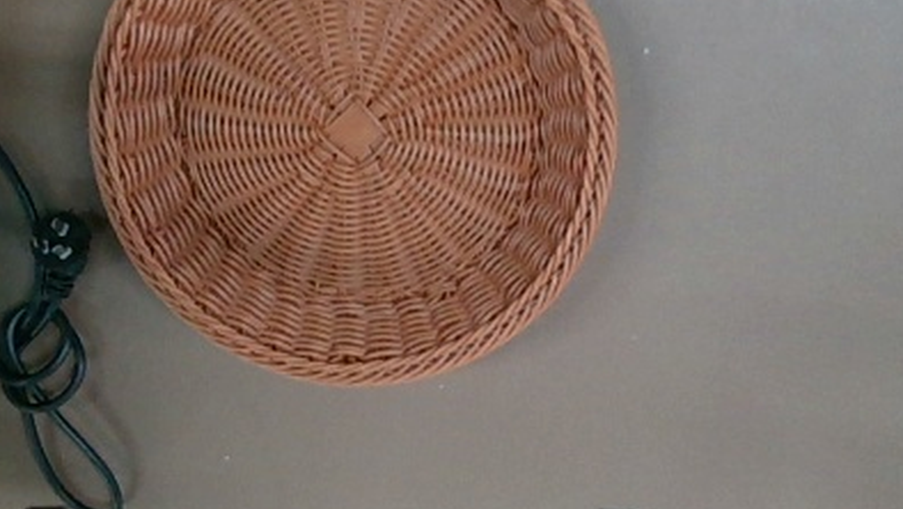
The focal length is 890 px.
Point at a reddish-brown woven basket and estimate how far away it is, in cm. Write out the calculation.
Position in the image: (351, 88)
Edges: (92, 121), (615, 121)
Apparent span = 615 − 92 = 523 px
True span ≈ 29.0 cm
Distance = focal length × true span ÷ apparent span = 890 × 29.0 ÷ 523 = 49.3 cm
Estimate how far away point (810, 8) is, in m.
0.510
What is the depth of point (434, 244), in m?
0.548
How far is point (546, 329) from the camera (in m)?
0.575
